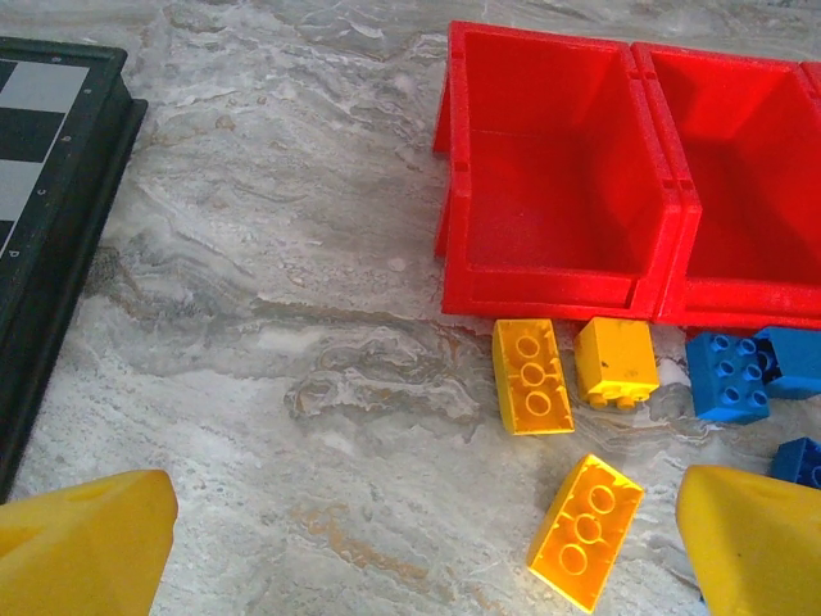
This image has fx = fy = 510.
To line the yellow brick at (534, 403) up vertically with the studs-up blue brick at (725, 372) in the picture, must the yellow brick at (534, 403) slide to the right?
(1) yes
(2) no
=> 1
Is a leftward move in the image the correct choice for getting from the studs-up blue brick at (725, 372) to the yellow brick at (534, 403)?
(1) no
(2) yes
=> 2
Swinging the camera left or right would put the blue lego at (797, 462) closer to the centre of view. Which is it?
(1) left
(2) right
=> 2
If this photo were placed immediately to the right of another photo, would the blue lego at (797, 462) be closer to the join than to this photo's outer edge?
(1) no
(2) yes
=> 1
